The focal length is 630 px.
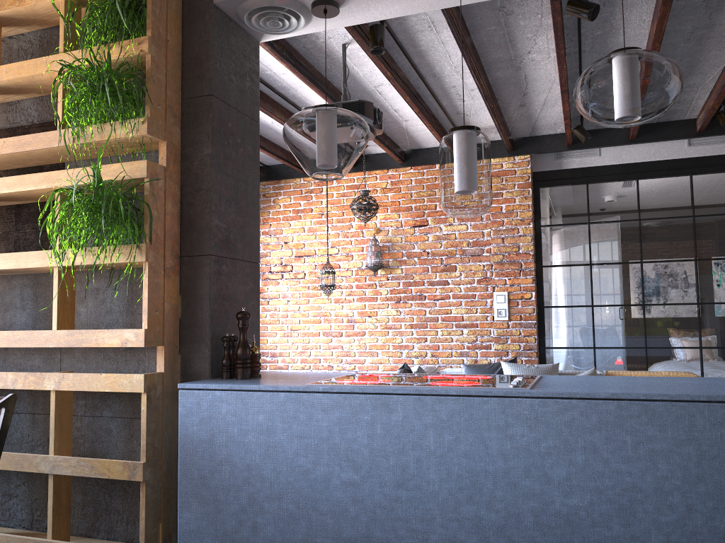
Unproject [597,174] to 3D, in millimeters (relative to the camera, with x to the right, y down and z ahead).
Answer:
(2118, -909, 5666)

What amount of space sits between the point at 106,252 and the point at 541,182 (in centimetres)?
442

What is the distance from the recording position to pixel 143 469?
7.71 ft

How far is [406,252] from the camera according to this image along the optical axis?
604cm

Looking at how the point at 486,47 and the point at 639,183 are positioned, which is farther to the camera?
the point at 639,183

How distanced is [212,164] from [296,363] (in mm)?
3994

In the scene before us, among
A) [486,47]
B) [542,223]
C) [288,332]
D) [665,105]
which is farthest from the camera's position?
[288,332]

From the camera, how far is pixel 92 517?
266 cm

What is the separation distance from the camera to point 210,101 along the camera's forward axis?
8.57 feet

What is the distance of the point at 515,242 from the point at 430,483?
401cm

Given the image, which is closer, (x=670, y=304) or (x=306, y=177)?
(x=670, y=304)

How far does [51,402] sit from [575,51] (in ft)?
11.4

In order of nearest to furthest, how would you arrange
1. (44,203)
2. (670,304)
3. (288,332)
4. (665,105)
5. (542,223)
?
1. (665,105)
2. (44,203)
3. (670,304)
4. (542,223)
5. (288,332)

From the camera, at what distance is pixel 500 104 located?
191 inches

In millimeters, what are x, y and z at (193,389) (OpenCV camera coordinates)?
(-622, 422, 2311)

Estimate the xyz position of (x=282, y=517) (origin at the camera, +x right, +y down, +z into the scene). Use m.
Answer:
(-0.27, 0.83, 2.15)

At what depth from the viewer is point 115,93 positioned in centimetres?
243

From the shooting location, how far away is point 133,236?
2.52 meters

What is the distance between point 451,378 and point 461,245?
3.64m

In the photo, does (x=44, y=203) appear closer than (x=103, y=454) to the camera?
No

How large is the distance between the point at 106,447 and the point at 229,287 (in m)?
0.86

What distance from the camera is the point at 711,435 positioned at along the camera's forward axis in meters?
1.73

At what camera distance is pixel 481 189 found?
7.63ft
